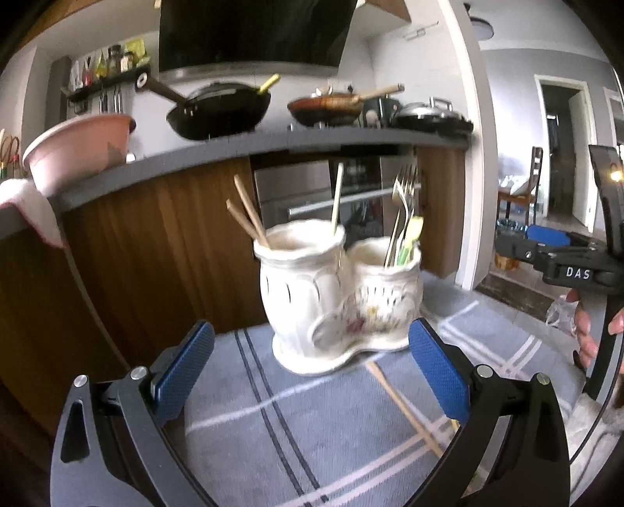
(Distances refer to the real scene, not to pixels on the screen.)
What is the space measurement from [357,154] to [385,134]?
0.353 feet

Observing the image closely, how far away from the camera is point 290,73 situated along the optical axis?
0.958 meters

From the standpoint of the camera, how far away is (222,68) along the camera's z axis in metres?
0.760

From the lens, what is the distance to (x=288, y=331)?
0.215 metres

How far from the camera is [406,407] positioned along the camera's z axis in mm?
188

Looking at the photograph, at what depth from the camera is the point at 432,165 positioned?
808 mm

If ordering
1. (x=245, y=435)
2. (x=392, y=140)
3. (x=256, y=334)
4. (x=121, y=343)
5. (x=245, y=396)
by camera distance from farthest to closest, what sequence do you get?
1. (x=392, y=140)
2. (x=121, y=343)
3. (x=256, y=334)
4. (x=245, y=396)
5. (x=245, y=435)

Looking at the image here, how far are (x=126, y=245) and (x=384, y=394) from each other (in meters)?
0.533

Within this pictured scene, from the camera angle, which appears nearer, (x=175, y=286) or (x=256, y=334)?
(x=256, y=334)

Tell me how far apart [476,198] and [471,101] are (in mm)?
488

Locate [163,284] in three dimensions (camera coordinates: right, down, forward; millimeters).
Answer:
(-329, 64, 471)

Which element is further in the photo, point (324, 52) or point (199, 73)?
point (324, 52)

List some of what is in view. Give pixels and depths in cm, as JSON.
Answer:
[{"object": "white ceramic twin-cup holder", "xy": [335, 296], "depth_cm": 20.3}]

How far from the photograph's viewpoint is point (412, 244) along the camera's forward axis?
240mm

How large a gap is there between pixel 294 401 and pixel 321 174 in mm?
522

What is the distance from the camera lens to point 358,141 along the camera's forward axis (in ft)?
1.921

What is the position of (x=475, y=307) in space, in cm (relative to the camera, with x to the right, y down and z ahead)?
(25.5, 7.9, 29.8)

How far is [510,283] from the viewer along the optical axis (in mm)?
1092
